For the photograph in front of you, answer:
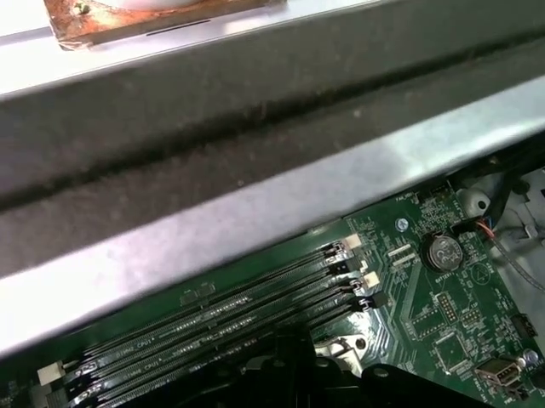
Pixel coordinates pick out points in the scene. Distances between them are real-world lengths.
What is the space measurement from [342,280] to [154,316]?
0.315 ft

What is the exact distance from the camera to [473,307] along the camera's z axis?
188 mm

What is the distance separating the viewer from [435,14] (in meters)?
0.035

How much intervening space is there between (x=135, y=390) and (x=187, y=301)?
4.5 cm

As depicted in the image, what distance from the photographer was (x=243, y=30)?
0.769 ft

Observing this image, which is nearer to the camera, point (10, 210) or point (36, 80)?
point (10, 210)

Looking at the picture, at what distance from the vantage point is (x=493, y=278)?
195 millimetres

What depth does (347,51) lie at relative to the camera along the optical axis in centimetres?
3.2

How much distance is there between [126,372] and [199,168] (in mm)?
159

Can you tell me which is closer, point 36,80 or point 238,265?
point 238,265

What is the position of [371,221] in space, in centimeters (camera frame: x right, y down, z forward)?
(5.6, 0.8, 19.2)

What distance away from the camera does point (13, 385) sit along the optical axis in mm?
146

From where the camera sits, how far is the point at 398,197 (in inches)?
7.79

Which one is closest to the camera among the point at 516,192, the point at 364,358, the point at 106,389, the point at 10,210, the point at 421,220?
the point at 10,210

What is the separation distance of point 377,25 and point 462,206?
0.219 meters

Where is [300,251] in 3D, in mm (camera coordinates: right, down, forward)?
(15, 23, 180)

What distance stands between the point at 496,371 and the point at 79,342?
0.206 meters

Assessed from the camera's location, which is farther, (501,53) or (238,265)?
(238,265)

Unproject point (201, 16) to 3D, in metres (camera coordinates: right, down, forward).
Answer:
(-0.048, -0.130, 0.227)

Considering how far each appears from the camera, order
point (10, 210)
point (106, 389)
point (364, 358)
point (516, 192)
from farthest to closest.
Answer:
point (516, 192) > point (364, 358) > point (106, 389) > point (10, 210)

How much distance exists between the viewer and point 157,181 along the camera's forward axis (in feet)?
0.091

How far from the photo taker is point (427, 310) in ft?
0.603

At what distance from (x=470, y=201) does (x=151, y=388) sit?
21.7 centimetres
